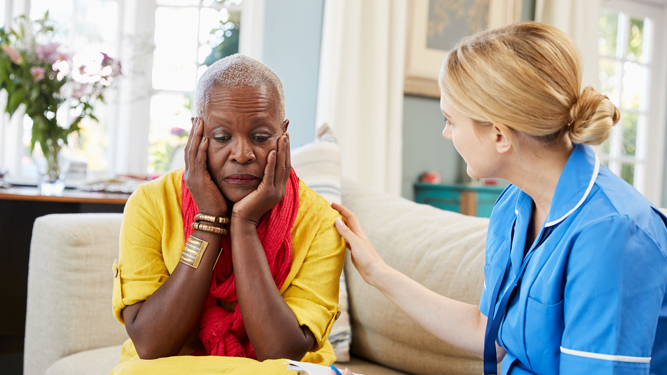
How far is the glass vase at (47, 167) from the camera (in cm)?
214.3
